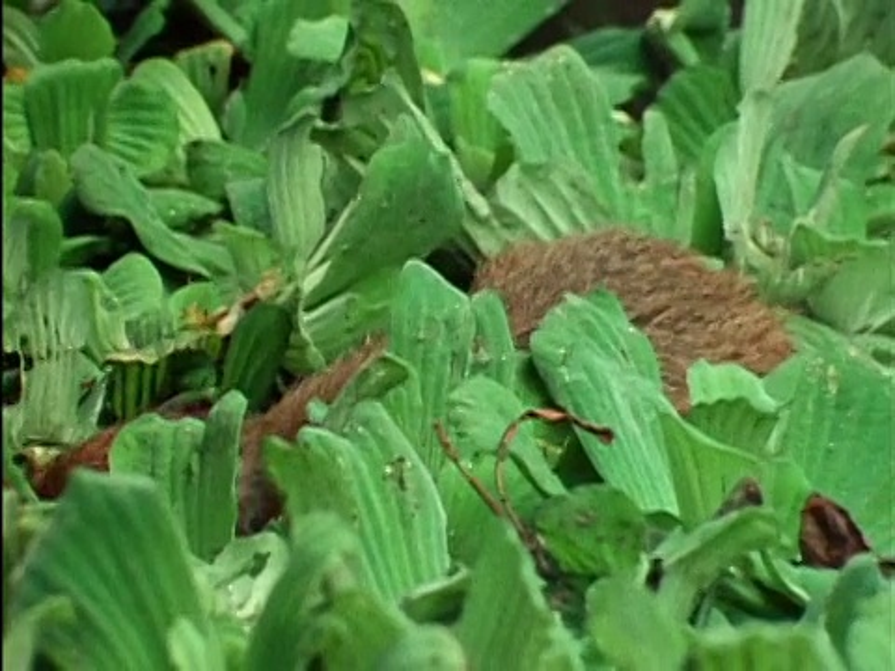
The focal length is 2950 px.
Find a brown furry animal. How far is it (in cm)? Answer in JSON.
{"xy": [528, 297], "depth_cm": 175.4}
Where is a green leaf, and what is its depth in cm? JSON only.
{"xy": [614, 405], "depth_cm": 160.5}
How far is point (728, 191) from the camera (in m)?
1.91
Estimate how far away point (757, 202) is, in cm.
196.4
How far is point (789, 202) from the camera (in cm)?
195.5
